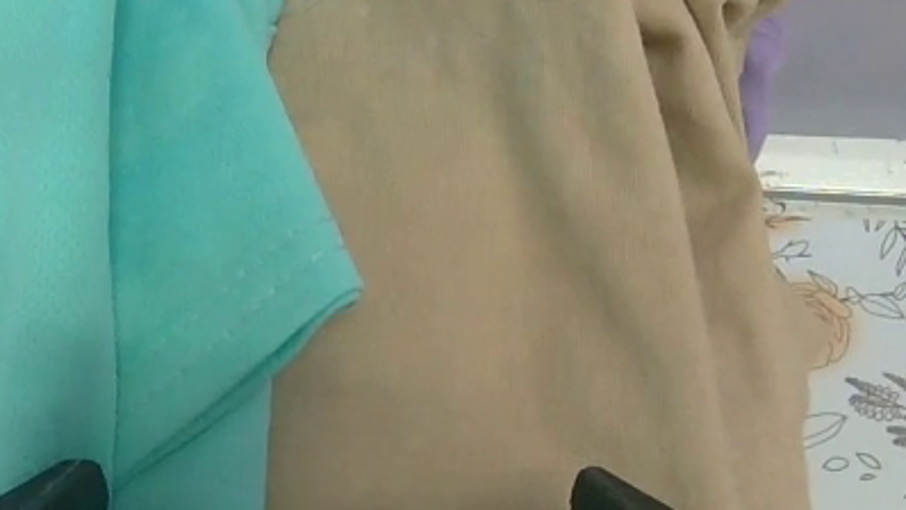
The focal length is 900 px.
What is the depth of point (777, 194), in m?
0.27
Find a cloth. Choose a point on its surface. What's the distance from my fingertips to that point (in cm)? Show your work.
Where the fingertips would meet: pixel (331, 485), depth ≈ 14.9 cm
Cloth: pixel (511, 96), depth ≈ 18.2 cm
Forward = object depth − fingertip depth = 18.2 − 14.9 = 3.3 cm
Right of the fingertips ≈ 3.6 cm
Down from the fingertips ≈ -7.5 cm
Distance = √(forward² + right² + down²) = √(3.3² + 3.6² + (-7.5)²) = 8.9 cm
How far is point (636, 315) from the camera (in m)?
0.17
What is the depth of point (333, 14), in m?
0.19
